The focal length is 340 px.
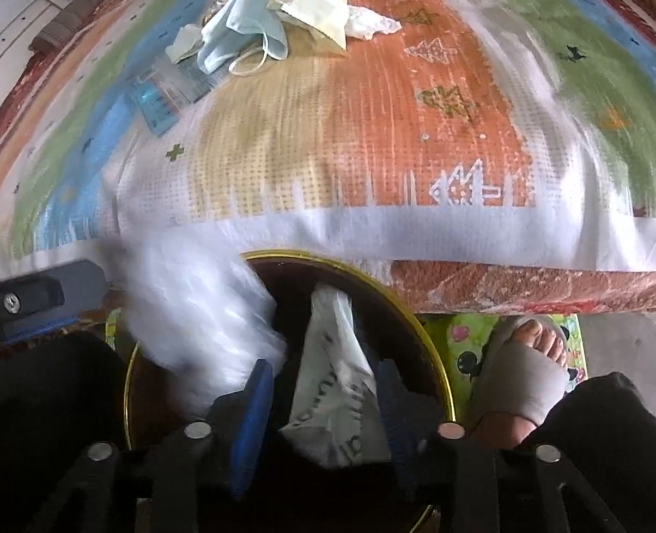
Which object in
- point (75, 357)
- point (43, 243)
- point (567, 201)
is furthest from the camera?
point (75, 357)

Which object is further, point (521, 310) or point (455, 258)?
point (521, 310)

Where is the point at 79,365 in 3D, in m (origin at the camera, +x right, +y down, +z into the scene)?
(-0.284, 0.108, 0.293)

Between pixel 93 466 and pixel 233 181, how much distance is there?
0.182 metres

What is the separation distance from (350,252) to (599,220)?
175 millimetres

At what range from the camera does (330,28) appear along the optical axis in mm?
207

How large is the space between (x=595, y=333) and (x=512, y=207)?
0.386 meters

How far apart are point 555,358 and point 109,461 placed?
0.448 metres

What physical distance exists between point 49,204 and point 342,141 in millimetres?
309

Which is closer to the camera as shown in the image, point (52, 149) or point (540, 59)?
point (540, 59)

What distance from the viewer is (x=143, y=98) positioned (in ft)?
0.901

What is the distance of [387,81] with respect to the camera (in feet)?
0.680

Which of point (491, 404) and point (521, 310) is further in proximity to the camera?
point (491, 404)

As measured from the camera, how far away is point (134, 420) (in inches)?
8.58

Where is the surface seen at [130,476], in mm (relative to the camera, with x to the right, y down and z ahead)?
(-47, 49, 58)

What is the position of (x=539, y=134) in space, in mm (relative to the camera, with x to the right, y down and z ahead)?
(138, -88, 175)

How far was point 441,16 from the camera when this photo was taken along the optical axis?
24.3cm

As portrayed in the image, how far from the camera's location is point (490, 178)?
17.8 cm

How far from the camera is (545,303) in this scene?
0.242 metres

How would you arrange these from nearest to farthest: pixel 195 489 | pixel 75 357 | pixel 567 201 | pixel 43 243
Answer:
pixel 195 489, pixel 567 201, pixel 43 243, pixel 75 357

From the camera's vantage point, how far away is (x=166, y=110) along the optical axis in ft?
0.813

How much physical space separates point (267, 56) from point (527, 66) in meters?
0.217

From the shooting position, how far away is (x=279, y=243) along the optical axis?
8.73 inches
